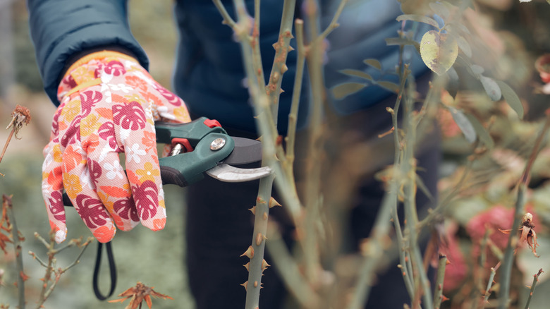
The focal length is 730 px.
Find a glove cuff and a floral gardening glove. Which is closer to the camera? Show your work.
Glove cuff: at (87, 71), depth ≈ 81.7 cm
Floral gardening glove: at (97, 142), depth ≈ 71.7 cm
Compare the depths: 71.7 < 81.7
Answer: floral gardening glove
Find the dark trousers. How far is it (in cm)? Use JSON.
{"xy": [235, 229], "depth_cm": 100.4}
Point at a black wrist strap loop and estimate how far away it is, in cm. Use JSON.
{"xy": [110, 268], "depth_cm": 81.8}
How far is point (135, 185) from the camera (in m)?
0.709
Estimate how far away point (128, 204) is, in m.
0.727
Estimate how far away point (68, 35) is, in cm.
85.6
